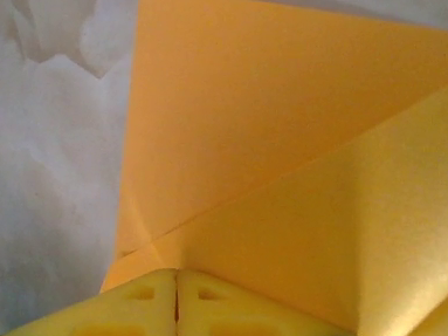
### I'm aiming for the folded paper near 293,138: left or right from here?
right

